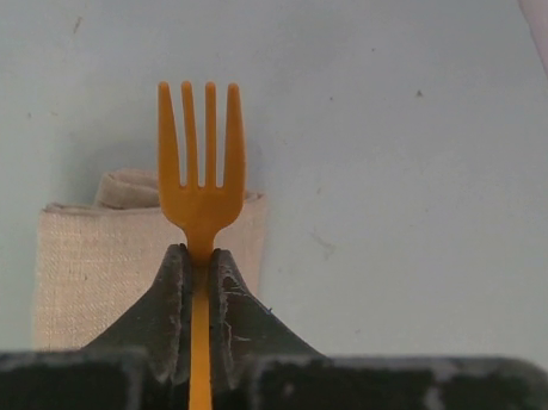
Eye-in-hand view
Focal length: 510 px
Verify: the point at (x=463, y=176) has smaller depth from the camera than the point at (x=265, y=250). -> Nope.
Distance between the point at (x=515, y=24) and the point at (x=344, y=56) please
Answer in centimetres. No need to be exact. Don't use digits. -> Twelve centimetres.
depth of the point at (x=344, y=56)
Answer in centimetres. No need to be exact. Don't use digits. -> Twenty-four centimetres.
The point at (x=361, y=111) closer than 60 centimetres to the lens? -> Yep.
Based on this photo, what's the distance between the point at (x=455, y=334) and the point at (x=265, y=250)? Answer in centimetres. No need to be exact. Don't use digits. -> Fourteen centimetres.
